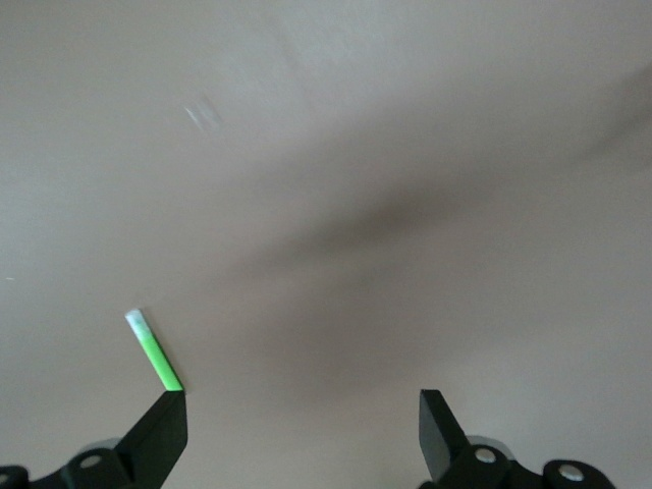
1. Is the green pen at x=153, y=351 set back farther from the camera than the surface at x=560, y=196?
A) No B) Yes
B
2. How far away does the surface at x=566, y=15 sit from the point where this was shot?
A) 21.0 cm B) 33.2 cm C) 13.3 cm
B
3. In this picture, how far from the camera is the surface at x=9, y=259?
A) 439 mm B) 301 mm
A
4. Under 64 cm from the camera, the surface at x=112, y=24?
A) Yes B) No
A
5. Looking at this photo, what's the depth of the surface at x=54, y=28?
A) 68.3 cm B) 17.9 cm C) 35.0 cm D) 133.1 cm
C
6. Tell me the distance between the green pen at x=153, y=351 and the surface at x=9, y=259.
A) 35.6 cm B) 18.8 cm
B
